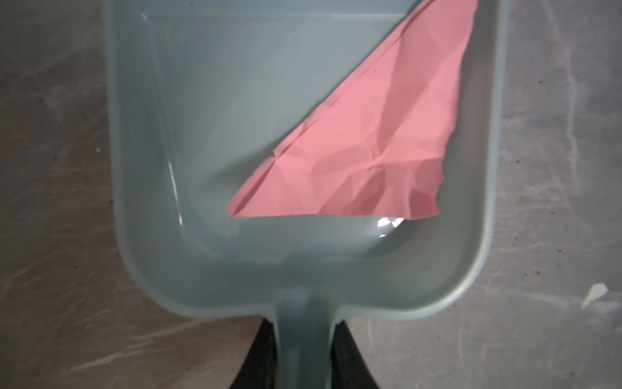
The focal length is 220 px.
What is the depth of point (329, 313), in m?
0.074
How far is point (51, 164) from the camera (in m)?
0.091
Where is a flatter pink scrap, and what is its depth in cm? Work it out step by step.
Pixel: (357, 162)
Edges: (335, 89), (437, 190)
Span in the image = √((437 − 335)² + (190 − 89)²) = 144 px
Physical span ≈ 5.2 cm
Depth = focal length × physical span ÷ span in the image = 220 × 5.2 ÷ 144 = 7.9 cm
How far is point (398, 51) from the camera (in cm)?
7.9
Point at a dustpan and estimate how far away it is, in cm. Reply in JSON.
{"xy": [221, 72], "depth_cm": 8.3}
